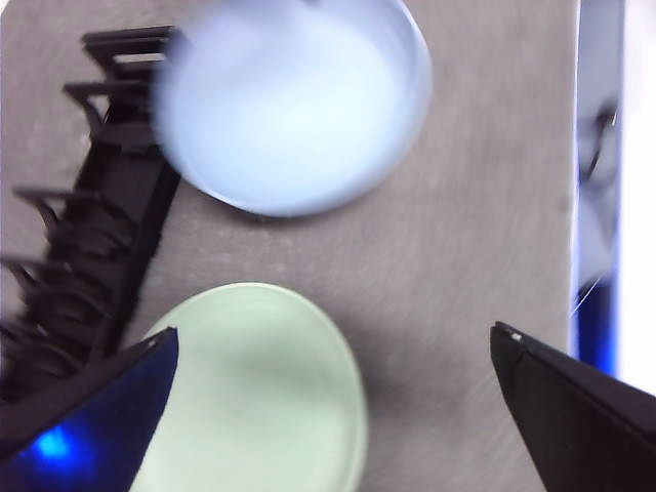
Query: On which side, left or right, of the fingers is the green plate seen at x=255, y=396? Use a full sentence.
Result: To bring the tool in line with the green plate seen at x=255, y=396, nudge it left.
Query: Describe the move, relative to the hand, that would put the fingertips at the blue plate seen at x=292, y=101. In cm, please. No need to be exact. Use a full sentence.
Result: In gripper coordinates, the offset from the fingertips to the blue plate seen at x=292, y=101 is 4 cm left, 5 cm up and 34 cm forward.
Query: what is distance of the rack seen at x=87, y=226 to the camera
In cm, please. No need to be exact. Use a full sentence.
Result: The rack lies at roughly 44 cm from the camera.
Query: How far does the rack sit to either side of the jaws, in cm? No need to be exact. Use a full sentence.
Result: I need to move sideways to line up with the rack, and the move is 23 cm left.
Query: How far forward of the tool tip is the green plate seen at x=255, y=396, along the tool axis, in cm? No need to be exact. Use a full sentence.
Result: The axial distance from the jaws to the green plate seen at x=255, y=396 is 18 cm.
